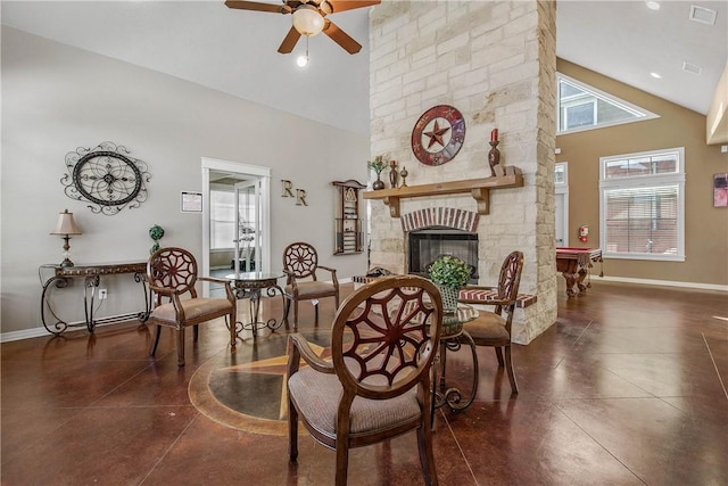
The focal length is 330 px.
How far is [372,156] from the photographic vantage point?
187 inches

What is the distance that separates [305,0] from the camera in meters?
2.69

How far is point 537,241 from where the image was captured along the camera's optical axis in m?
3.33

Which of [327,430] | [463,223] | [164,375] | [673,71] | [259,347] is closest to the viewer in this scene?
[327,430]

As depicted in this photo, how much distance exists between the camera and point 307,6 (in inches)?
106

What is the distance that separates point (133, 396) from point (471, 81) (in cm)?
431

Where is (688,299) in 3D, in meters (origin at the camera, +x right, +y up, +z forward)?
(4.95, -0.87, 5.03)

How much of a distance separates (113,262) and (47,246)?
63 cm

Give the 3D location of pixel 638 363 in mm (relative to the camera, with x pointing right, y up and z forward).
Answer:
(2300, -1010, 2762)

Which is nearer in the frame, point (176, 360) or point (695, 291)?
point (176, 360)

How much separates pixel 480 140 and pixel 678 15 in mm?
2516

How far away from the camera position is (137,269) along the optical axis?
3895mm

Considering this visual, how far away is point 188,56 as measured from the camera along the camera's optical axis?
4.41 m

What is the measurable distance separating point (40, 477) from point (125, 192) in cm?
353

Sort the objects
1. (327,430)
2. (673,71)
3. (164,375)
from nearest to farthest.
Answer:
(327,430) < (164,375) < (673,71)

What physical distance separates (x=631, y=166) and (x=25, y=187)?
9597 mm

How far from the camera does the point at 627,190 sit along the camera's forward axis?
6707 mm

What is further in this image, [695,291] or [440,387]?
[695,291]

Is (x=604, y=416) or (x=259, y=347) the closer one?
(x=604, y=416)

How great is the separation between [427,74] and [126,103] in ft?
12.6

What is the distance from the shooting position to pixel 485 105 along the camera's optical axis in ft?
12.0

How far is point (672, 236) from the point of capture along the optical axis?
627cm

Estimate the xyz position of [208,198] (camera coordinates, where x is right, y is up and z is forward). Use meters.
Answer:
(-2.33, 0.67, 4.95)
